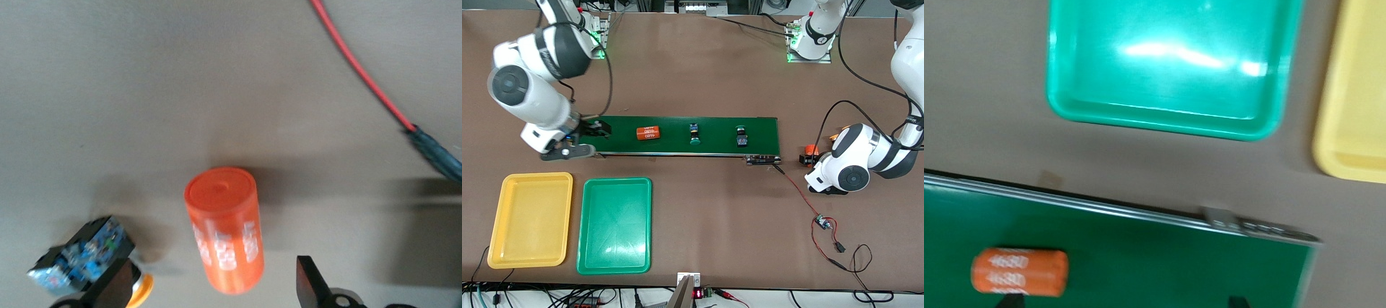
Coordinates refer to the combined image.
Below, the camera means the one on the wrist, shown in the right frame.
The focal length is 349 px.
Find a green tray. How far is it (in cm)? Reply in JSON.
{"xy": [1176, 41], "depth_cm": 37.3}
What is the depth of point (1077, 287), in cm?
37.2
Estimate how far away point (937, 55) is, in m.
0.390
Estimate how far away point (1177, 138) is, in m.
0.398
